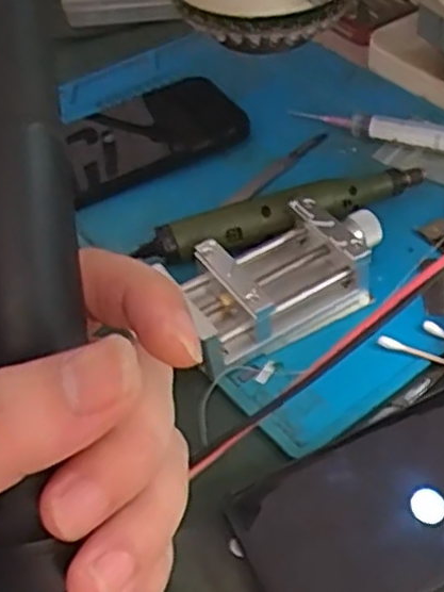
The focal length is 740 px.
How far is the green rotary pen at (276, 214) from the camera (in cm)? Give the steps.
Opposite edges: (131, 255), (423, 177)
True span parallel to the image plane ≈ 16.7 cm
Span in pixels = √((423 − 131)² + (255 − 177)²) = 302 px
Distance from the camera = focal length × true span / span in pixels = 740 × 16.7 / 302 = 40.9 cm
